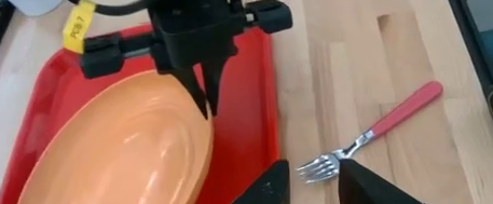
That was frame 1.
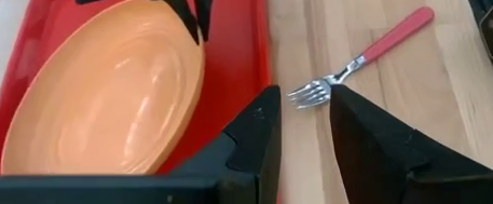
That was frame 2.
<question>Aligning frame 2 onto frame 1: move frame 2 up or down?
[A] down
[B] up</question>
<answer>[A]</answer>
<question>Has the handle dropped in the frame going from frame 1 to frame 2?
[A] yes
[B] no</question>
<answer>[B]</answer>
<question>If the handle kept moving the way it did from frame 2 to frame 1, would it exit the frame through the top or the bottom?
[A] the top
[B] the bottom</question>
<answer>[B]</answer>
